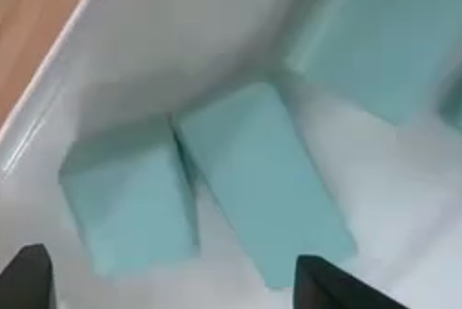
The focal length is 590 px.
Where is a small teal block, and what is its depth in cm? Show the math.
Location: (247, 156)
Edges: (221, 208), (313, 161)
Apparent size = √((313 - 221)² + (208 - 161)²) = 103 px
Real size ≈ 2.9 cm
Depth = focal length · real size / apparent size = 590 · 2.9 / 103 = 16.6 cm
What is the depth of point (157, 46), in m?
0.16
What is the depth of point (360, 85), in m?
0.15
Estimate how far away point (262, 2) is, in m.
0.16
